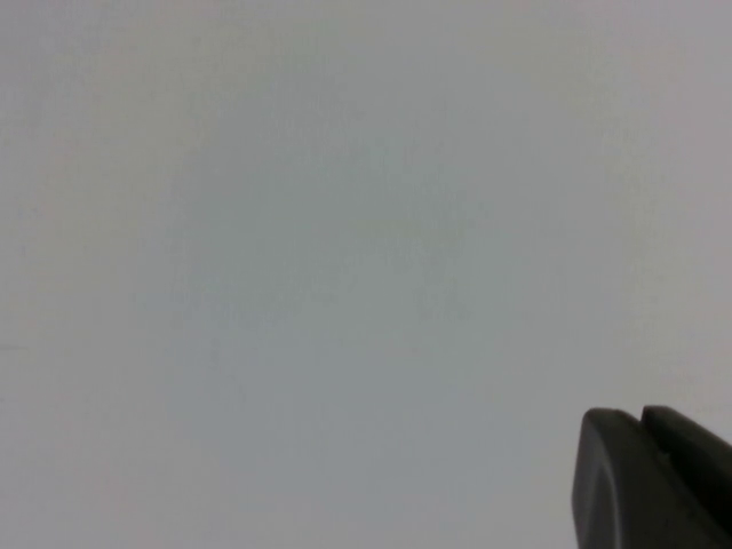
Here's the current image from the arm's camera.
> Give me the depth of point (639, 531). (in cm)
7.6 centimetres.
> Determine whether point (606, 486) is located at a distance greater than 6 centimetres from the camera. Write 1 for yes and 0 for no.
1
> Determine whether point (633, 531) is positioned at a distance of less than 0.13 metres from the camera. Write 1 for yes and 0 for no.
1
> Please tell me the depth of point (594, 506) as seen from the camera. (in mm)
Maybe 103 millimetres.
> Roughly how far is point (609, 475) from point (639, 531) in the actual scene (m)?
It's about 0.018 metres.
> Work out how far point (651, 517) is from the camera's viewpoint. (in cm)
About 7.8 centimetres from the camera.
